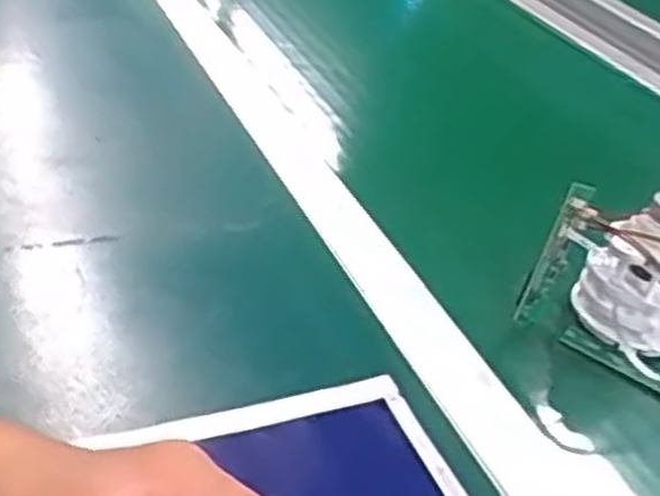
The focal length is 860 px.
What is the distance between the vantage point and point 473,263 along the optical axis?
5.626 feet

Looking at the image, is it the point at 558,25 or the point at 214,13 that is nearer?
the point at 558,25

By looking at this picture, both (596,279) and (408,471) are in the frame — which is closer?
(408,471)

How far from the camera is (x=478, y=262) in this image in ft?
5.460

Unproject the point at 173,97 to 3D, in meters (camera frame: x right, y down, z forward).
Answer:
(-0.133, -0.127, 0.726)

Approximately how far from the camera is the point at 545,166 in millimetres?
1245

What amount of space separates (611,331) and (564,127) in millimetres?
700

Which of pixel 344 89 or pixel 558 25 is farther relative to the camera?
pixel 344 89

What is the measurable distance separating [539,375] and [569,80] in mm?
599

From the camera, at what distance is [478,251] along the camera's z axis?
165.9 cm

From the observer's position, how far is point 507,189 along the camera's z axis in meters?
1.415

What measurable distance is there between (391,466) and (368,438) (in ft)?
0.067

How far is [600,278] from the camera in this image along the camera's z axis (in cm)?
45.5

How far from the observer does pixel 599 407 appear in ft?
1.547

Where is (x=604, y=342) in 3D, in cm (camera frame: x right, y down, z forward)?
(14.8, 5.1, 46.0)

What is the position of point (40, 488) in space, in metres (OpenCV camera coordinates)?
(-0.089, 0.074, 0.264)

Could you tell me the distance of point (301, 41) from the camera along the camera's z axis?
242.0 cm

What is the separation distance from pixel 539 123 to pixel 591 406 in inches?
30.14

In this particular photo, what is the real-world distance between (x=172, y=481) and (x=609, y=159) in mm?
844

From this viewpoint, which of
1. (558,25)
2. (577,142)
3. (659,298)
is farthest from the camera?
(577,142)

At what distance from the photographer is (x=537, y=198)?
133.2cm

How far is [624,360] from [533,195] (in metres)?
0.914

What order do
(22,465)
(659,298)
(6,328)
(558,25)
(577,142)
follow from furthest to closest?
(577,142) → (558,25) → (6,328) → (659,298) → (22,465)
